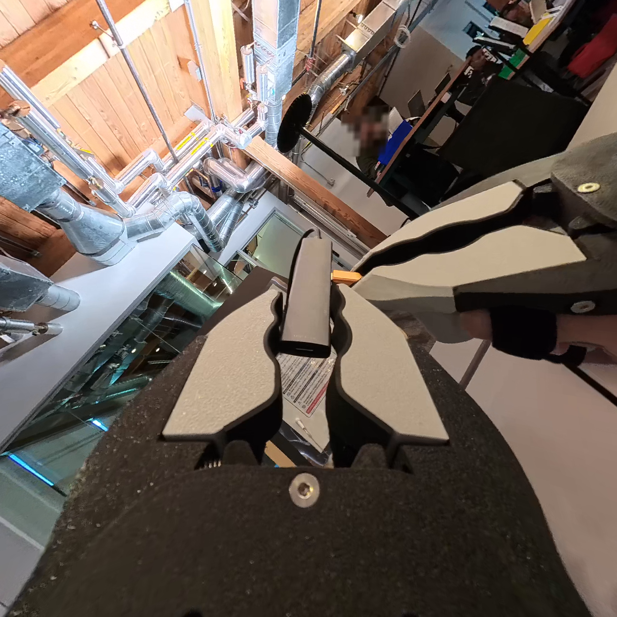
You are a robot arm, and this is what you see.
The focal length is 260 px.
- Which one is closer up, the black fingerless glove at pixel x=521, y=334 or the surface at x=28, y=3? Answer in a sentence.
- Of the surface at x=28, y=3 and the black fingerless glove at pixel x=521, y=334, the one nearer the lens is the black fingerless glove at pixel x=521, y=334.
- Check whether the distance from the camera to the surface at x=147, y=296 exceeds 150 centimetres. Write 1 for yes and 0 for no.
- 1
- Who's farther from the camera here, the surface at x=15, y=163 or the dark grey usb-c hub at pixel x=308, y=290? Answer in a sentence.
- Ranking the surface at x=15, y=163 and the dark grey usb-c hub at pixel x=308, y=290 by depth, the farther comes out as the surface at x=15, y=163.
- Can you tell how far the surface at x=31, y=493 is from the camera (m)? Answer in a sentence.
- The camera is separated from the surface at x=31, y=493 by 2.410 metres.
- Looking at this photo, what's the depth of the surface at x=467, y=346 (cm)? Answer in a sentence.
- The distance from the camera to the surface at x=467, y=346 is 56.7 centimetres.
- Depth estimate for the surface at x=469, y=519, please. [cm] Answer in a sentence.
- The surface at x=469, y=519 is at a depth of 4.6 centimetres.
